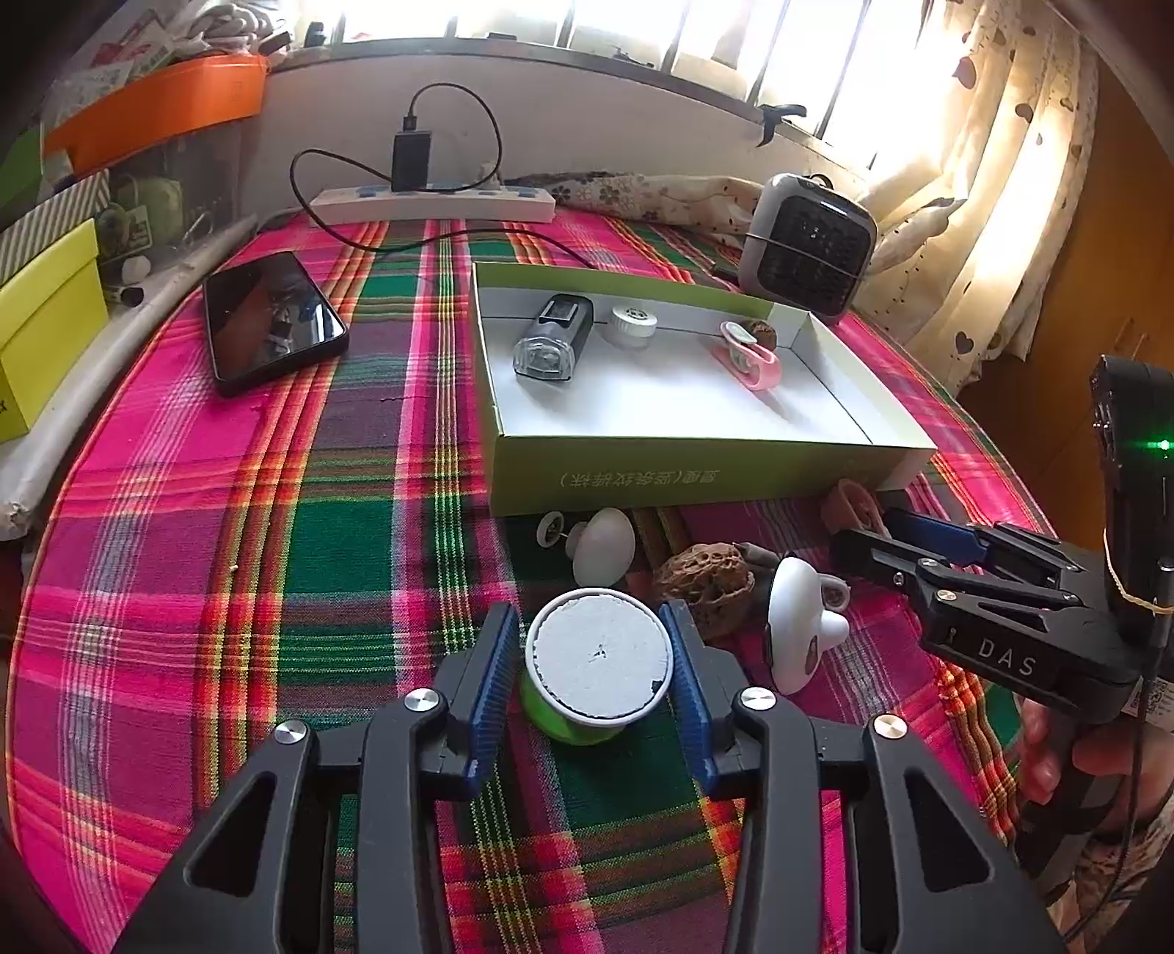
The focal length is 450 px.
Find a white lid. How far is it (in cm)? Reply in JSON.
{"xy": [599, 664], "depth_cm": 9.5}
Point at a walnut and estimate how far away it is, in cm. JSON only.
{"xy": [704, 579], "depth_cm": 12.4}
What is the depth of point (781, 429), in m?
0.23
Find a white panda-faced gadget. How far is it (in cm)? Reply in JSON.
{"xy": [799, 624], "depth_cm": 11.9}
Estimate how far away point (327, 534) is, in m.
0.13
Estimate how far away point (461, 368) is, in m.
0.21
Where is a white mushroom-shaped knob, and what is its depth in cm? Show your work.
Position in the image: (602, 545)
Edge pixels: (569, 559), (635, 539)
Span in the image = sqrt((635 - 569)^2 + (559 - 539)^2) = 69 px
Real span: about 2.0 cm
Distance = focal length * real span / span in the image = 450 * 2.0 / 69 = 13.0 cm
